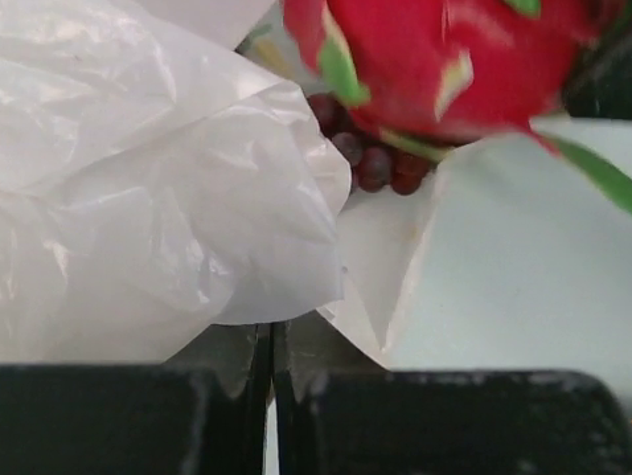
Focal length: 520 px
[request] Camera-to-point (403, 283) range (mm)?
[reply] Estimated at 351 millimeters.
[request] Estimate the distance from the camera to the bag at pixel (115, 187). Report lengths in mm.
[reply] Its depth is about 130 millimeters.
[request] Find the distance between point (158, 175) and the camera. Report lengths in mm.
[reply] It's roughly 130 millimeters from the lens.
[request] Estimate how far from the lens point (623, 139) is. Report lengths in mm.
[reply] Roughly 339 millimeters.
[request] Do you think point (97, 192) or point (529, 170) is closer to the camera?
[reply] Point (97, 192).
[request] Is point (618, 164) in excess of 140 millimeters from the lens?
[reply] yes
